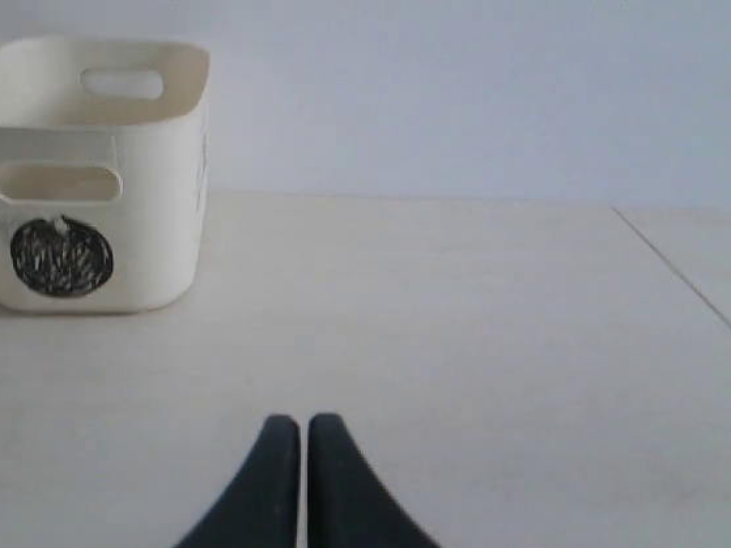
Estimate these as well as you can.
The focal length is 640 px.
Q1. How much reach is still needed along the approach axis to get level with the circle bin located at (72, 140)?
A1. 30.5 cm

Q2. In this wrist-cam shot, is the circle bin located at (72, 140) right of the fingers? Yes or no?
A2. No

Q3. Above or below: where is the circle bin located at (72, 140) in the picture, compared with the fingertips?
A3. Above

